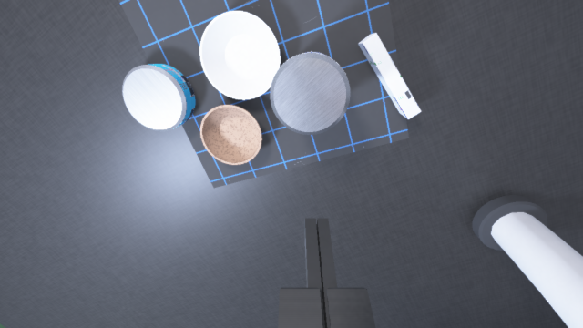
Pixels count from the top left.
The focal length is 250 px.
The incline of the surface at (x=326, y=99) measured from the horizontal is 0°.
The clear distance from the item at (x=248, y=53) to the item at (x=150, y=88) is 4 centimeters.
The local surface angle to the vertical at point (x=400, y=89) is 90°.
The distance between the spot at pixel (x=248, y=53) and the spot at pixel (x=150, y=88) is 13 centimeters.
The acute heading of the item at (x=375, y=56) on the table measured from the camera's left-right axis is 52°.
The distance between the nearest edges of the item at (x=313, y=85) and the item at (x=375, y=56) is 3 centimeters.
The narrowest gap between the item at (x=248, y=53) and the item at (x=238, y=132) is 1 centimeter.
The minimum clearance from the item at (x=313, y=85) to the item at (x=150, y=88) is 12 centimeters.
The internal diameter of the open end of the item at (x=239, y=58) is 9 centimeters.
